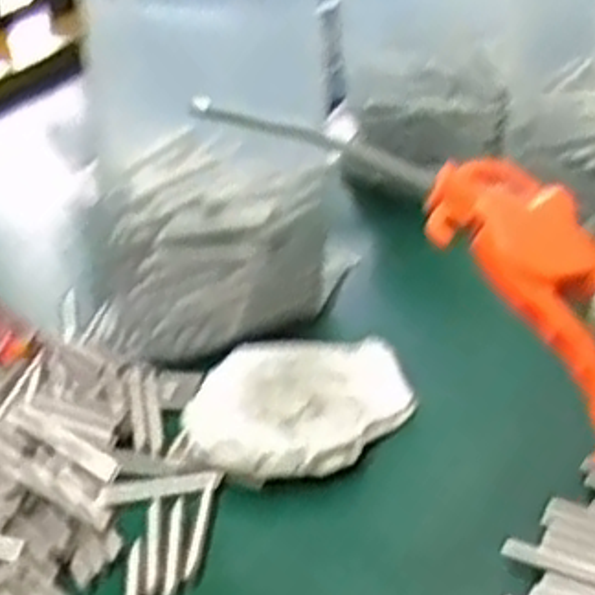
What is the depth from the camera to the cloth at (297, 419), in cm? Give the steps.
Opposite edges: (181, 416), (416, 406)
Physical size across the line of sight ≈ 11.9 cm
Apparent size = √((416 − 181)² + (416 − 406)²) = 235 px
Focal length ≈ 1120 px
Depth = focal length × physical size ÷ apparent size = 1120 × 11.9 ÷ 235 = 56.7 cm
